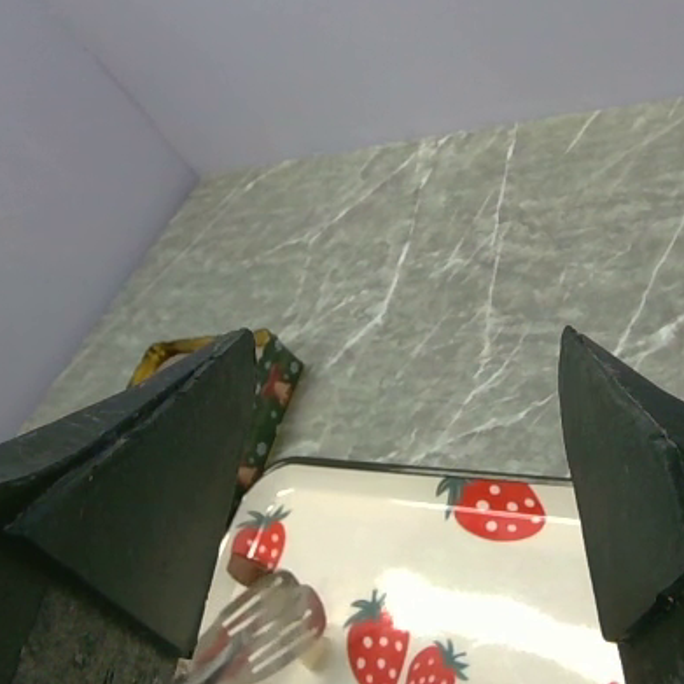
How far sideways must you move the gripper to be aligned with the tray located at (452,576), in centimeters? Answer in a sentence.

In the left-right direction, the tray located at (452,576) is displaced from the claw by 2.0 centimeters to the right.

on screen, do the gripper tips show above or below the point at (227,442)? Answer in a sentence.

In the image, the gripper tips are above the point at (227,442).

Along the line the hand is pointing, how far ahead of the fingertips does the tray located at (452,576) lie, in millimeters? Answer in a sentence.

The gripper's remaining advance to be level with the tray located at (452,576) is 46 millimeters.

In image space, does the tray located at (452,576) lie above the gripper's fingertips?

No.

